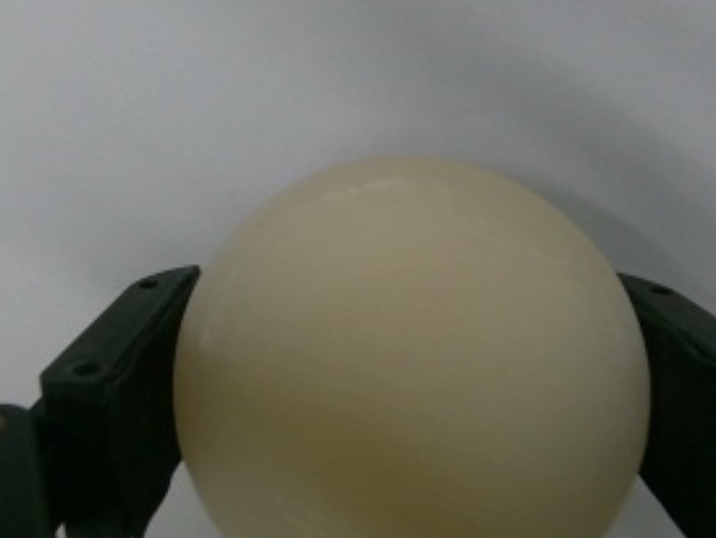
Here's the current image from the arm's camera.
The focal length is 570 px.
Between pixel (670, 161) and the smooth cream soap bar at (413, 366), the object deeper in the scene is pixel (670, 161).
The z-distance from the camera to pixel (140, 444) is 0.07 m.
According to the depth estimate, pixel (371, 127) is 0.10 m from the camera.
